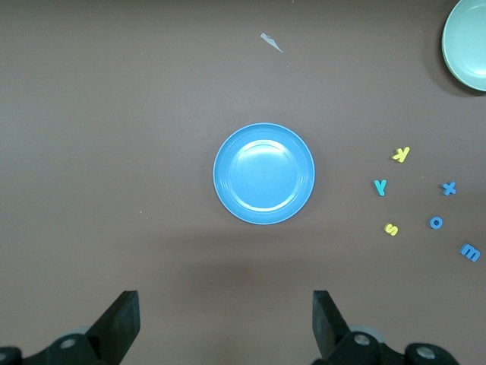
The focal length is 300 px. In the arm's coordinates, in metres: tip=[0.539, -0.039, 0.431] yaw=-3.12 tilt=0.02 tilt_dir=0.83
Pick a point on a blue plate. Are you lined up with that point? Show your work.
Blue plate: at (263, 172)
Where the gripper would land: (244, 194)
Error right in the image: about 0.040 m
Error up in the image: about 0.042 m
Image right, in the arm's axes = (cos(yaw), sin(yaw)) = (cos(-3.12), sin(-3.12)) = (-1.000, -0.022)
Image up, in the arm's axes = (-sin(yaw), cos(yaw)) = (0.022, -1.000)
Move = error right * image right + error up * image up = 0.040 * (-1.000, -0.022) + 0.042 * (0.022, -1.000) = (-0.039, -0.043) m
Goal = tip + move = (0.539, -0.039) + (-0.039, -0.043) = (0.500, -0.082) m
Distance to move = sqrt((-0.039)^2 + (-0.043)^2) = 0.058 m
Lined up (within 0.02 m)? 0.058 >= 0.02, so no
